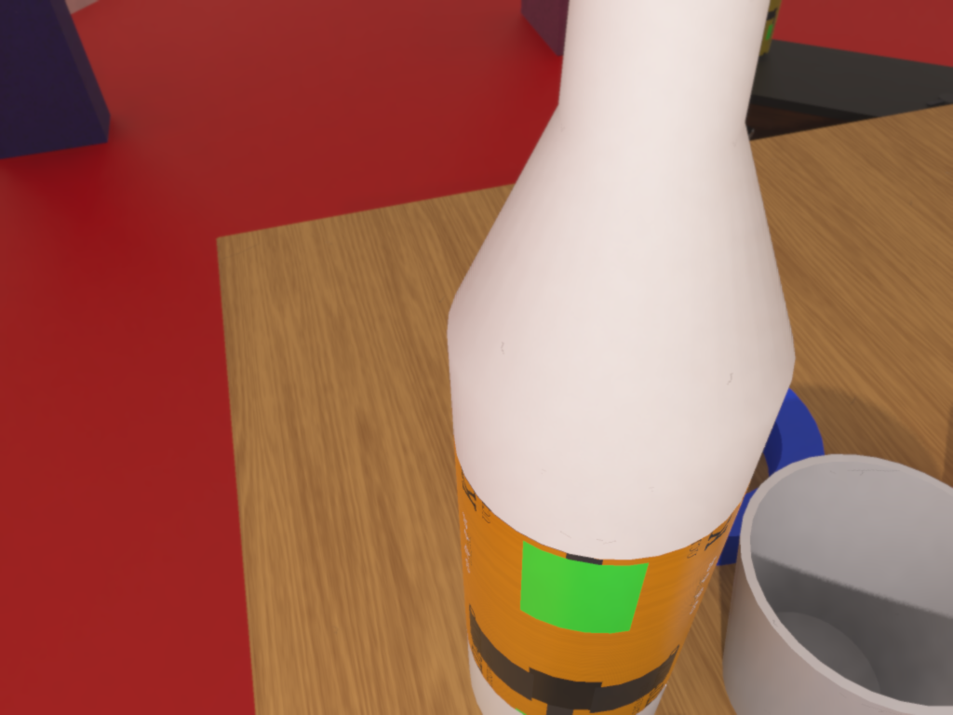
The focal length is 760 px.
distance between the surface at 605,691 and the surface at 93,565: 111 centimeters
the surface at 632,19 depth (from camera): 11 centimeters
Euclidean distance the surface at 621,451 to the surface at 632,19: 7 centimeters
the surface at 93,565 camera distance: 113 centimeters
